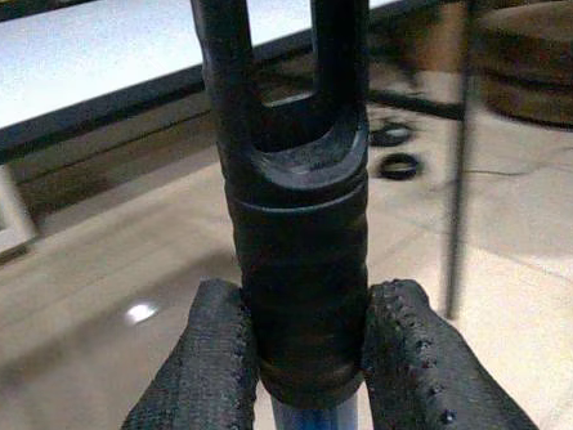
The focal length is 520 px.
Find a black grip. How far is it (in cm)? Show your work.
Position in the image: (291, 202)
Edges: (224, 183), (367, 181)
Apparent size = sqrt((367 - 224)^2 + (183 - 181)^2) = 143 px
Real size ≈ 2.2 cm
Depth = focal length * real size / apparent size = 520 * 2.2 / 143 = 8.0 cm
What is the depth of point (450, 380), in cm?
6.7
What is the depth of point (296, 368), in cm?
9.8
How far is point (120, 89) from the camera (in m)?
0.486
